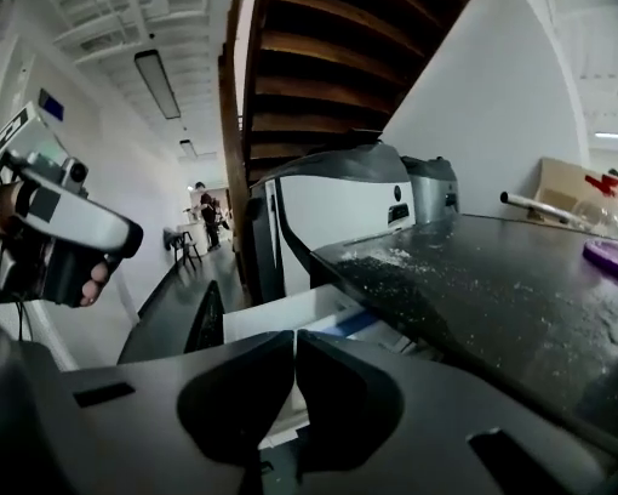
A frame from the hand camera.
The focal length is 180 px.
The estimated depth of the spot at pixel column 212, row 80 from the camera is 156 cm.
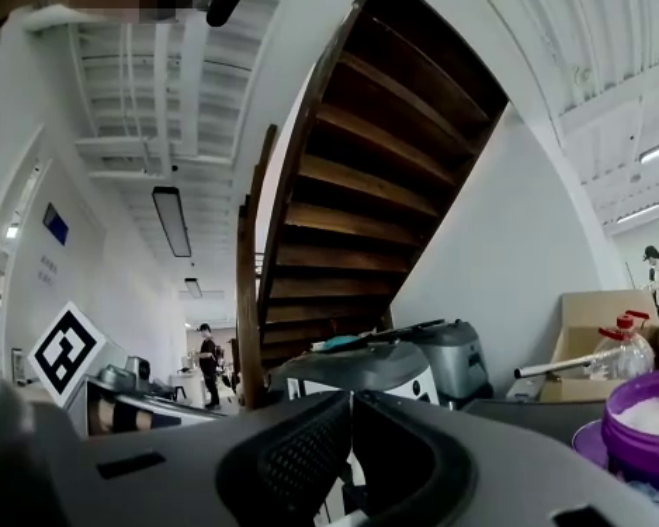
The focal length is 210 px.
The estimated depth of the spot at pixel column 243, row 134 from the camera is 119 cm.
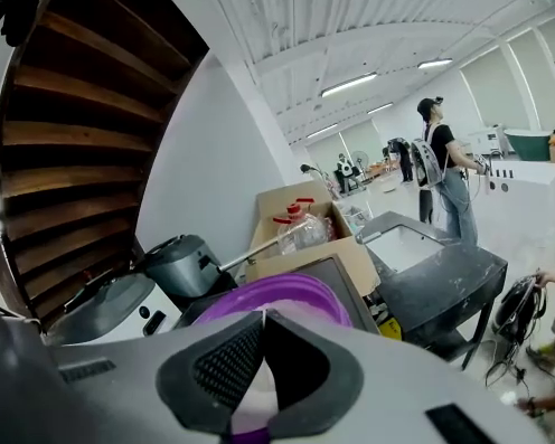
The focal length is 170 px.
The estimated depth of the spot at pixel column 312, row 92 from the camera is 292 cm.
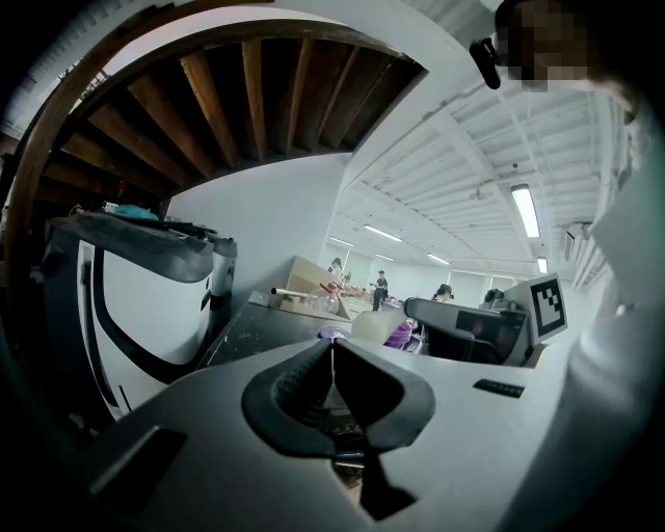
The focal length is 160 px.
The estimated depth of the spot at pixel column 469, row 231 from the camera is 267 cm.
